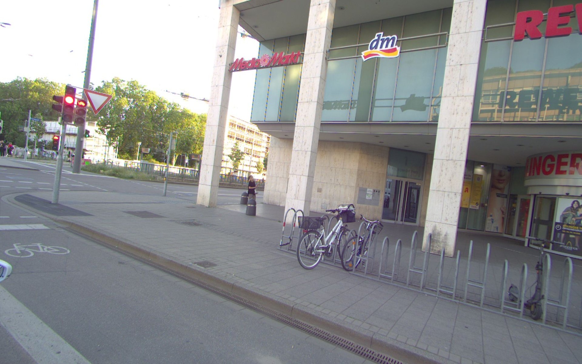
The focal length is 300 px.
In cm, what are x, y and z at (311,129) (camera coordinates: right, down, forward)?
(73, -223, 1135)

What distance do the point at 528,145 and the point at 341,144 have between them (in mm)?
8539

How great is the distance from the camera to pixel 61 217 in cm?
757

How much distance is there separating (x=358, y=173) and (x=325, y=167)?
204cm

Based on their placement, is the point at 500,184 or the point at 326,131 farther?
the point at 500,184

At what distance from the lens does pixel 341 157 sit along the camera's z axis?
17.3m

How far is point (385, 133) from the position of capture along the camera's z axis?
537 inches

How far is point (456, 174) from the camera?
8.76 metres

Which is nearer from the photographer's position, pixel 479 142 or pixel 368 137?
pixel 479 142

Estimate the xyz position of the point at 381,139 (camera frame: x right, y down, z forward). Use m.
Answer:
(4.43, -2.44, 14.80)

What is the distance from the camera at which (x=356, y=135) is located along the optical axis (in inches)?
586

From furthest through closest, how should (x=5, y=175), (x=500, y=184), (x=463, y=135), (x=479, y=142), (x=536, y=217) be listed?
(x=500, y=184)
(x=5, y=175)
(x=536, y=217)
(x=479, y=142)
(x=463, y=135)

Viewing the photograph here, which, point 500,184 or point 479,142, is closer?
point 479,142

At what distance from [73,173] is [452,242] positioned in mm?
25265

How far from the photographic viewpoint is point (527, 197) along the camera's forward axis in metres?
17.1

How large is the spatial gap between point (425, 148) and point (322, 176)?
577 cm

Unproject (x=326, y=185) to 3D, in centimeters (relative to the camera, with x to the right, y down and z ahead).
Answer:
(203, -28, 1760)

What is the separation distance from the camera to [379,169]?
16949 millimetres

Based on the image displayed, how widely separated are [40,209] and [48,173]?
14.4 metres

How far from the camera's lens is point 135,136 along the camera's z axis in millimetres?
75805

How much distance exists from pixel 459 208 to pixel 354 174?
8.40 metres

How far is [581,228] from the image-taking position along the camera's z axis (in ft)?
38.7

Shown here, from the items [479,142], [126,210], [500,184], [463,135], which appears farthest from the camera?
[500,184]
